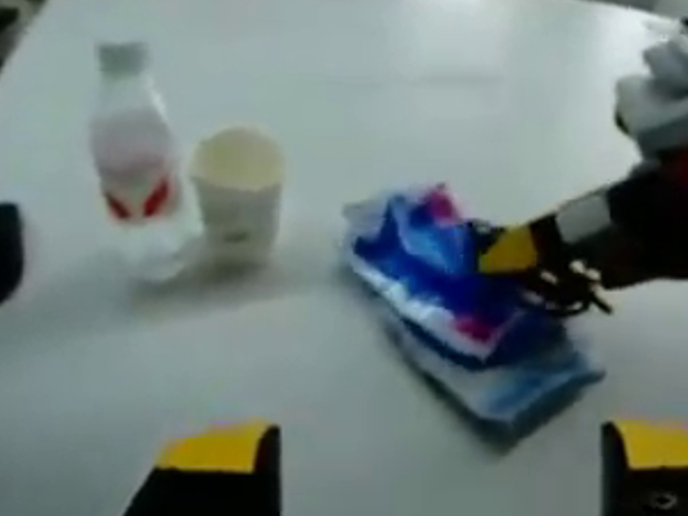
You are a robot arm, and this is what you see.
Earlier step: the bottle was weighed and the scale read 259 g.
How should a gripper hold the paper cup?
Gently, so it isn't crushed
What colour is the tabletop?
White or pale grey
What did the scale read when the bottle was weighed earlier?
The scale read 259 g.
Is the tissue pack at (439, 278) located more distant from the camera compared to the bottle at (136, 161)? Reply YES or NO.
YES
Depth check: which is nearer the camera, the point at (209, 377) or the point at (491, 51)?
point at (209, 377)
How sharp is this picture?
The picture is quite blurry, with soft edges and little fine detail.
